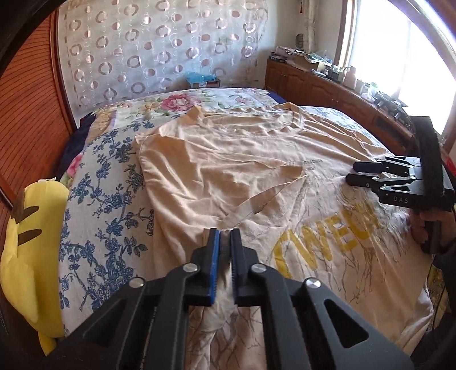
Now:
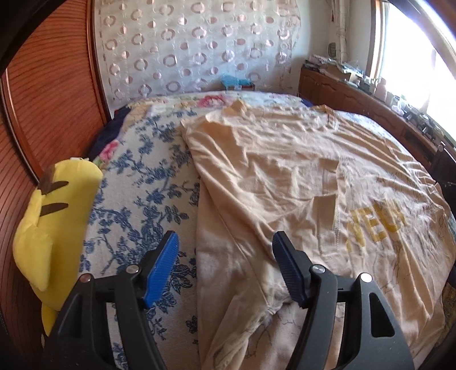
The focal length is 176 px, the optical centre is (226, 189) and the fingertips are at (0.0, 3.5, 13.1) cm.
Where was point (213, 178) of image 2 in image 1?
[162, 205]
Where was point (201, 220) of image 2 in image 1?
[157, 253]
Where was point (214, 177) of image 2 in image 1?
[164, 204]
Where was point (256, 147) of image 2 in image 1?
[212, 160]
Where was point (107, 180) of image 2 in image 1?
[70, 211]
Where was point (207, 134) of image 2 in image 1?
[159, 151]
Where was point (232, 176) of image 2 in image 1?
[184, 199]
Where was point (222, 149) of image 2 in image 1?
[174, 168]
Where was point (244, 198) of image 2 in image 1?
[197, 224]
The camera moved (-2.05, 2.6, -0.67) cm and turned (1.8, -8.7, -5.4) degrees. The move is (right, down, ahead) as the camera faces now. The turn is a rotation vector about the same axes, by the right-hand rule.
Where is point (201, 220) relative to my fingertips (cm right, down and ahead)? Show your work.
In image 1: (157, 253)
Lens distortion: too large to triangulate
Depth by eye ~ 14.0 cm
Right of the camera = (x - centre x) * depth / focal length = (201 - 226) * 14.0 / 176 = -2.0 cm
Down from the camera = (y - centre y) * depth / focal length = (220 - 189) * 14.0 / 176 = 2.5 cm
Offset = (right, down, depth) - fingertips = (-2.0, 2.5, 14.0) - (0.0, 3.5, 13.1) = (-2.0, -1.0, 0.9) cm
Is that point where the fingertips would close? maybe
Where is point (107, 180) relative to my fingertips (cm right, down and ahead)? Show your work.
In image 1: (70, 211)
Lens distortion: too large to triangulate
Depth by eye ~ 18.4 cm
Right of the camera ~ -14.9 cm
Down from the camera ~ -1.1 cm
Offset = (right, down, depth) - fingertips = (-14.9, -1.1, 18.4) - (0.0, 3.5, 13.1) = (-14.9, -4.6, 5.3) cm
Is that point where the fingertips would close? no
